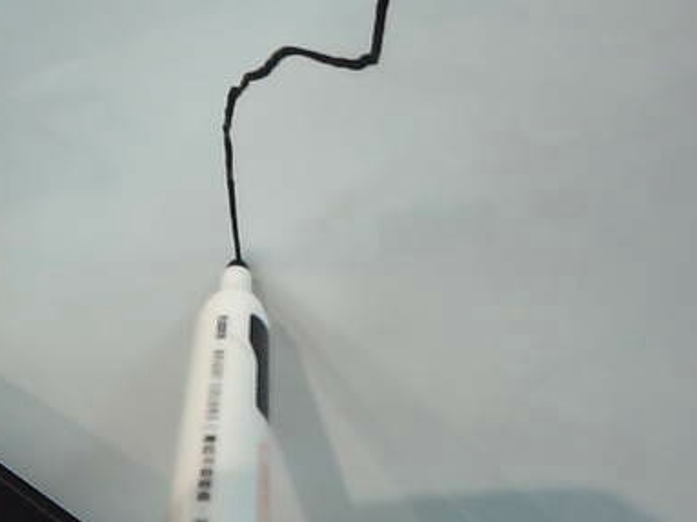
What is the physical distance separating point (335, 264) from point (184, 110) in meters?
0.05

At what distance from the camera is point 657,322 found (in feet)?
0.45

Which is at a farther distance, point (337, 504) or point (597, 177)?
point (337, 504)

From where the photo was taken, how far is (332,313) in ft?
0.60

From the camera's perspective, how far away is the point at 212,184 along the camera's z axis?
188 millimetres

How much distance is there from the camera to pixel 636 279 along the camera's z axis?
135 millimetres

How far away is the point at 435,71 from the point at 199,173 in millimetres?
70

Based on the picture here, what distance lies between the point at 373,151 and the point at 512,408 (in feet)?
0.18

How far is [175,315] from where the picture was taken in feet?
0.74

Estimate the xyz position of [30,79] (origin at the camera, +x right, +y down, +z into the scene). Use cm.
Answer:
(-8.5, -4.8, 21.6)

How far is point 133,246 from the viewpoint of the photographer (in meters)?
0.22

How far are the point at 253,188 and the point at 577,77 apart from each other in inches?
3.02

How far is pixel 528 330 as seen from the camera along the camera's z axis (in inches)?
5.99

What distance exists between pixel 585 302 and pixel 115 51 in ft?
0.38

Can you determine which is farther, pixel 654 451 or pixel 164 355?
pixel 164 355

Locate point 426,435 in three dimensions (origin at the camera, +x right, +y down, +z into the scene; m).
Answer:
(0.017, 0.038, 0.181)

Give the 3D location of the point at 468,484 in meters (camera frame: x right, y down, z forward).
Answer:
(0.026, 0.048, 0.180)

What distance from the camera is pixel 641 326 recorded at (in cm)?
13.8

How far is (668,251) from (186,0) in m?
0.10

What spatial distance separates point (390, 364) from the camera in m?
0.18
